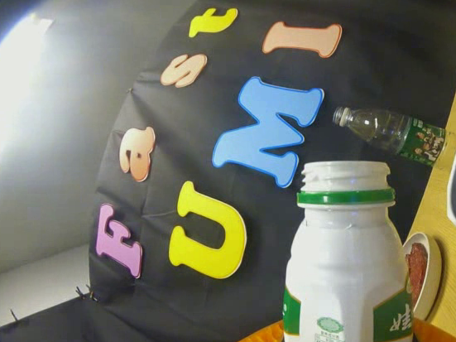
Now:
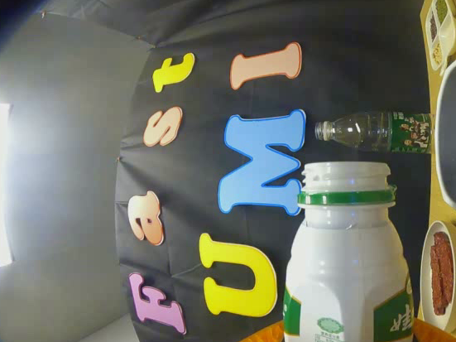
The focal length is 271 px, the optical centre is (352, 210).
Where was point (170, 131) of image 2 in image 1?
[188, 75]
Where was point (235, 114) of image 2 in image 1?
[256, 76]
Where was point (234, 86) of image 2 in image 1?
[265, 50]
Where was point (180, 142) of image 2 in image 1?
[195, 89]
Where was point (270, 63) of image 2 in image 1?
[307, 37]
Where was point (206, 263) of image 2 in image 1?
[181, 211]
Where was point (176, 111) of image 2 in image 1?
[201, 58]
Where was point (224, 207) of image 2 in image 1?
[217, 161]
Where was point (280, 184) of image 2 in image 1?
[279, 153]
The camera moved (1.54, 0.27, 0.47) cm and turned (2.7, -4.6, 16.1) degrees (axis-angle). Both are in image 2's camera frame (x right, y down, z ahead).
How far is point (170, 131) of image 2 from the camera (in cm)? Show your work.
Same point in image 1: (188, 75)
Lens distortion: too large to triangulate
Estimated depth ≈ 84.3 cm
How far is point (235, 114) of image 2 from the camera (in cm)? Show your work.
Same point in image 1: (256, 76)
Lens distortion: too large to triangulate
Estimated depth ≈ 80.1 cm
